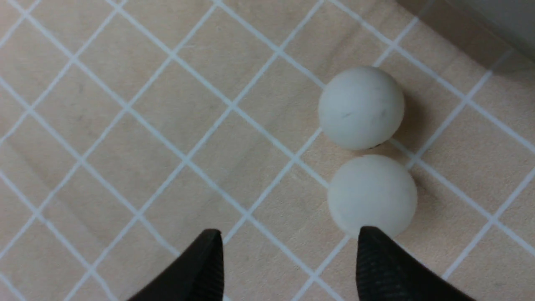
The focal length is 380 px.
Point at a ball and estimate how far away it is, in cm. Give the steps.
Location: (361, 109)
Edge pixels: (318, 115), (403, 101)
Span in the image = √((403 − 318)² + (115 − 101)²) = 86 px
Actual span ≈ 3.8 cm
Depth = focal length × actual span / span in the image = 380 × 3.8 / 86 = 16.8 cm
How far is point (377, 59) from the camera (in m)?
0.205
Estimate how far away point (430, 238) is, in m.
0.191
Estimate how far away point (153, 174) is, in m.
0.214
